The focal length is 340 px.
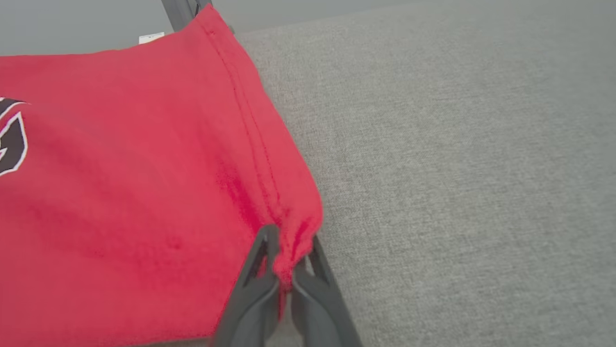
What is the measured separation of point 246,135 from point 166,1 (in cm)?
45.7

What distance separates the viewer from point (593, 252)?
0.439 feet

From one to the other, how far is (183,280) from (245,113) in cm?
8.0

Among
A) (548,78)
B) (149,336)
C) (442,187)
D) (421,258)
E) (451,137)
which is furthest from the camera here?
(548,78)

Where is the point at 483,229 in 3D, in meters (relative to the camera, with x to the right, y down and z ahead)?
(0.070, 0.023, 0.141)

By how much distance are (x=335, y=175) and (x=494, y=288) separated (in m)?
0.078

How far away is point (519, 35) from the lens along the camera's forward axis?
24.0cm

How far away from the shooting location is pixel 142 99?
18.7 centimetres

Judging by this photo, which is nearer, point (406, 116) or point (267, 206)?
point (267, 206)

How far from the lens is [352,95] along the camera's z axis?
0.668ft

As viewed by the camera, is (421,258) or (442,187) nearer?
(421,258)

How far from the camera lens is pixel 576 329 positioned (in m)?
0.116

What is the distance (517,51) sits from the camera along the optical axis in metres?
0.226

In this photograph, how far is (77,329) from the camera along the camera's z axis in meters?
0.116

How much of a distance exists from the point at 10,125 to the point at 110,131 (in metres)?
0.061

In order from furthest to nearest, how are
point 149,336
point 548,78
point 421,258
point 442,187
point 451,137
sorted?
point 548,78 → point 451,137 → point 442,187 → point 421,258 → point 149,336

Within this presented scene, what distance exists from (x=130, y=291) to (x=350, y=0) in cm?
54.0

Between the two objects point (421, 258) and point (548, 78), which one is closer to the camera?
point (421, 258)

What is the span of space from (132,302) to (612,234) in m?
0.189

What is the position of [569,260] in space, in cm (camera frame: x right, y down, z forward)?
(9.8, 3.3, 13.2)

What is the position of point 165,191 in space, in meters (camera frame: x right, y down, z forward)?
(-0.063, 0.008, 0.146)

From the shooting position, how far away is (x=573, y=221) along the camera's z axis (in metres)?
0.143

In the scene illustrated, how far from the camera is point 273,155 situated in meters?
0.143
